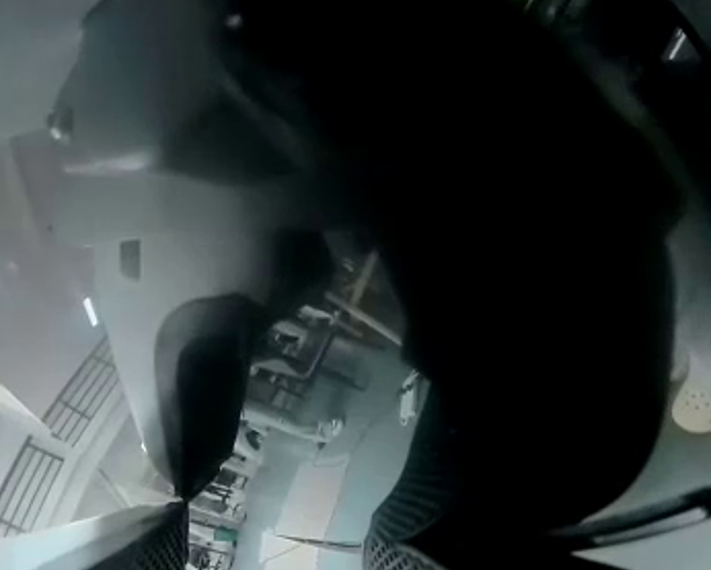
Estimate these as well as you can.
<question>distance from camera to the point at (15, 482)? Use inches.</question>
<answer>84.2 in</answer>
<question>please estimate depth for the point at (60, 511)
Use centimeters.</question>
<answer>221.1 cm</answer>
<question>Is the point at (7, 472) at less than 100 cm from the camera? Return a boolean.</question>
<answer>false</answer>
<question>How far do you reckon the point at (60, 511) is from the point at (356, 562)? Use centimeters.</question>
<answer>456.4 cm</answer>
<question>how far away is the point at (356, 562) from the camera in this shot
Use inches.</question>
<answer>40.8 in</answer>
